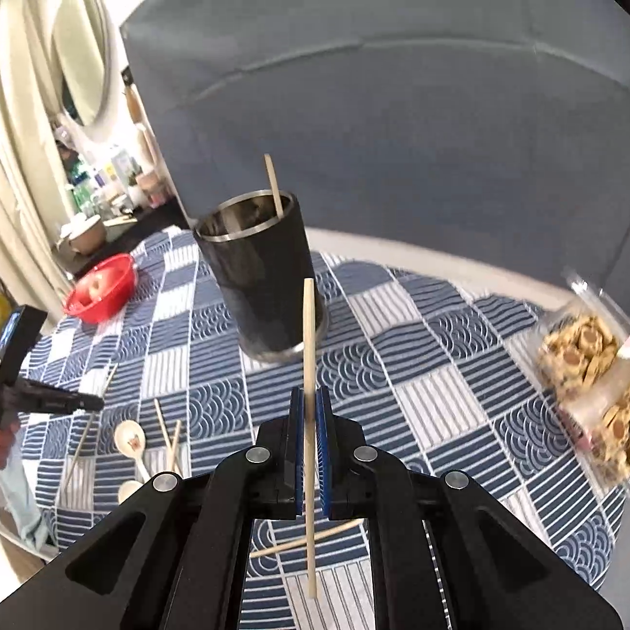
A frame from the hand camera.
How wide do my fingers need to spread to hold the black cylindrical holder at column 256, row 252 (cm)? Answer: It's about 9.3 centimeters across.
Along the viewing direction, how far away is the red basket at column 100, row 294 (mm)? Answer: I'd say 443 millimeters.
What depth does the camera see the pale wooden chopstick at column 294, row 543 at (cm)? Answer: Roughly 19.6 centimeters.
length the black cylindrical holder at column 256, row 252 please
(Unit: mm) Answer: Somewhere around 189 millimeters.
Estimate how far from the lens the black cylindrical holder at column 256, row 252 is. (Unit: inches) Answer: Close to 9.6 inches.
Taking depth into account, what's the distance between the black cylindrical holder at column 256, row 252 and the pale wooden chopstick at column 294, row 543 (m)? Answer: That's roughly 0.247 meters.
